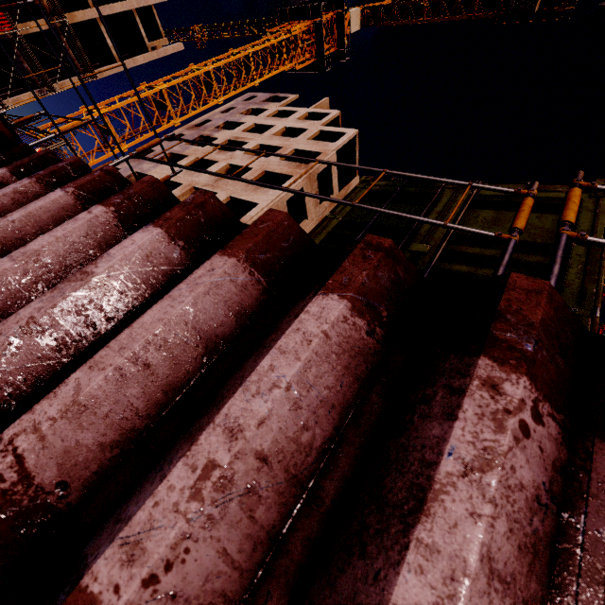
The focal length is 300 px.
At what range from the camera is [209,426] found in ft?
2.51

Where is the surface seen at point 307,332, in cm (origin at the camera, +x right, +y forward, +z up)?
(2, 92, -9)

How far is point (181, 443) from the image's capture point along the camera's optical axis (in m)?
0.81

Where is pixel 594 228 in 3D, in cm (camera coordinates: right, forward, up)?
(226, 235, 58)

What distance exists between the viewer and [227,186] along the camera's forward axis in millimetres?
22531

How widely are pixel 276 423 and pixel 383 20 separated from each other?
53141 millimetres

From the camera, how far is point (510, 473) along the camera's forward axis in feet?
2.07

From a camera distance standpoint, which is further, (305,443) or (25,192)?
(25,192)

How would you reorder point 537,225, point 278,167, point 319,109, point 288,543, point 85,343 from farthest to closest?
point 319,109 > point 278,167 > point 537,225 > point 85,343 > point 288,543

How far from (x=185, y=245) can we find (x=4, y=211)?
1551 mm

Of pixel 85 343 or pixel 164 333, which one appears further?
pixel 85 343

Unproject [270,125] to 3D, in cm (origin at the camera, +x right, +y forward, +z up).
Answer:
(-315, 3011, 1764)

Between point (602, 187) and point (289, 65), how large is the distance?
127 ft

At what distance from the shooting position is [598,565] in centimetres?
61

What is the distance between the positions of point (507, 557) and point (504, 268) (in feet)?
4.25

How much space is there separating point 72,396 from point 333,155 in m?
26.4

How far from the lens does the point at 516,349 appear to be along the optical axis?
78 cm

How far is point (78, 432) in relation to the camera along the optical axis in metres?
0.86

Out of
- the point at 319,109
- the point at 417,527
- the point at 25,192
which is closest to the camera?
the point at 417,527

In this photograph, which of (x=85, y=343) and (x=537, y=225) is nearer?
(x=85, y=343)

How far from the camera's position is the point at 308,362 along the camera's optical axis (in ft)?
2.83

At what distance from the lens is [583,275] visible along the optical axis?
2.07 meters

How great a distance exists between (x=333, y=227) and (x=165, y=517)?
310 centimetres
